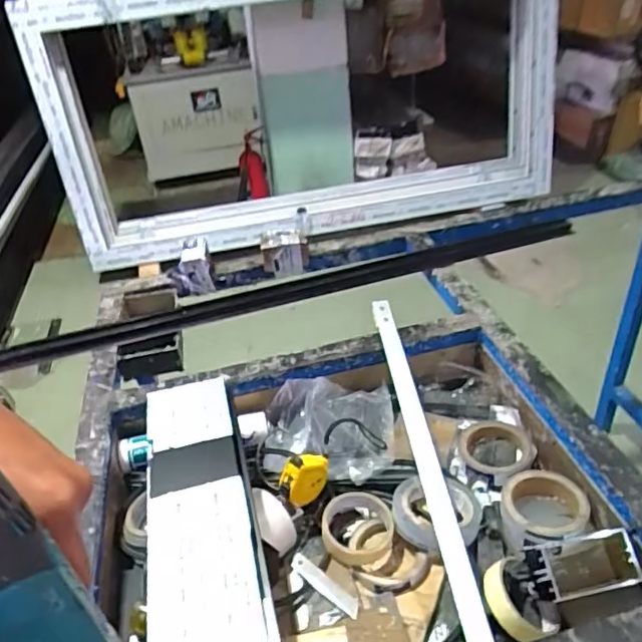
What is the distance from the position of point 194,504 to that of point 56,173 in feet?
7.575

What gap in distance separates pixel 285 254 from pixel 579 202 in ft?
2.331

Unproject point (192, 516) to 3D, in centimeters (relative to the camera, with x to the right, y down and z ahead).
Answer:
(-13.4, 20.3, 59.0)

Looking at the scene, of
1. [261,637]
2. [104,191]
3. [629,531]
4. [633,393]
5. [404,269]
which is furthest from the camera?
[104,191]

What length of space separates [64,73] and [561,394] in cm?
210.8

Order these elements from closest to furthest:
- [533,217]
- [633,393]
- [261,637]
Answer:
[261,637] → [533,217] → [633,393]

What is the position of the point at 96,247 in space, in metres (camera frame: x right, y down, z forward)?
(-0.993, -0.327, 2.515)

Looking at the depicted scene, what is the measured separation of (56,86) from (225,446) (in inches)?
79.20

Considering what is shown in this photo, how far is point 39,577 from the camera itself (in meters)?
0.229

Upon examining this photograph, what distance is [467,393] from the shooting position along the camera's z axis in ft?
2.942

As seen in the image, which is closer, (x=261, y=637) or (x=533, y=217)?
(x=261, y=637)

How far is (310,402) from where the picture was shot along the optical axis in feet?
2.743

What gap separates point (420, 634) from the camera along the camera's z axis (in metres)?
0.615

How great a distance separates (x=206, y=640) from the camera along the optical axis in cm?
48.7

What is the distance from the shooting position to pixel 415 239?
1197mm

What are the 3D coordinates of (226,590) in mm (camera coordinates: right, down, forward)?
(-87, 247, 520)

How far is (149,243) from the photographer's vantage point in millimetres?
2571

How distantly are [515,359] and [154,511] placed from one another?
543 mm

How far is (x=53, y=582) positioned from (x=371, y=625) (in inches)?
18.26

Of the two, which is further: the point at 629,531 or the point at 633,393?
the point at 633,393

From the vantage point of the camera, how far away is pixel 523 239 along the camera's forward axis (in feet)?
3.704

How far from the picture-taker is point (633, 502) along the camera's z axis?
62.8cm

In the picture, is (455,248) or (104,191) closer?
(455,248)
